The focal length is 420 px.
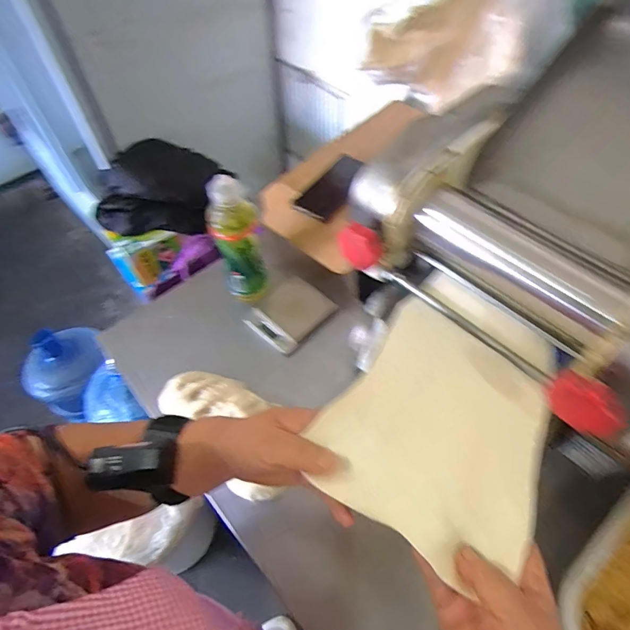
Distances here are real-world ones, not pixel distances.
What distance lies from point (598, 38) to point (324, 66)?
0.896 m

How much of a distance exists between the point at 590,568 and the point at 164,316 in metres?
0.645

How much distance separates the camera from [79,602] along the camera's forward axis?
229mm

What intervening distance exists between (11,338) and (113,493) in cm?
176.2

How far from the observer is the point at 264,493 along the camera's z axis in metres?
0.525

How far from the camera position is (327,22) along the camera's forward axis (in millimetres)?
1033

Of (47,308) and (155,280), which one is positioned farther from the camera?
(47,308)

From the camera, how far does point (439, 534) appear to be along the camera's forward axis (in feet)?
0.957

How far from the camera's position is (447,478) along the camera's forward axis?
1.015 feet

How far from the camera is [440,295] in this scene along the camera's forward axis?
16.51 inches

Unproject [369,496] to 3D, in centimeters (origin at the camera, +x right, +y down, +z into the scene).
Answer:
(4.0, 13.5, 30.7)

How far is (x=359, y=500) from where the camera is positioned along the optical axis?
0.307m

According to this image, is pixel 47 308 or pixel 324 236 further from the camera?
pixel 47 308

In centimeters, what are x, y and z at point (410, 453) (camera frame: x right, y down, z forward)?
(7.4, 10.7, 31.9)

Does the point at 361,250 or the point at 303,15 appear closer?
the point at 361,250

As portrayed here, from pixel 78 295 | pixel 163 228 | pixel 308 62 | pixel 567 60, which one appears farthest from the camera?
pixel 78 295

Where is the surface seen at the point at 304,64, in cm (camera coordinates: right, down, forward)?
(-3.0, -68.2, 112.8)

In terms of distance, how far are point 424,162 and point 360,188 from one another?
5.8 centimetres

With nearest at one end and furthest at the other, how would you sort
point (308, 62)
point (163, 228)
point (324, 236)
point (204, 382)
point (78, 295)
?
point (204, 382)
point (324, 236)
point (163, 228)
point (308, 62)
point (78, 295)

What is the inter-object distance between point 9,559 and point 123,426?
162 millimetres

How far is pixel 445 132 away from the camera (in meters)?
0.389

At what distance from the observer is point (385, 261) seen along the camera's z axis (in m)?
0.413

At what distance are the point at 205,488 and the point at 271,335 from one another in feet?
1.099
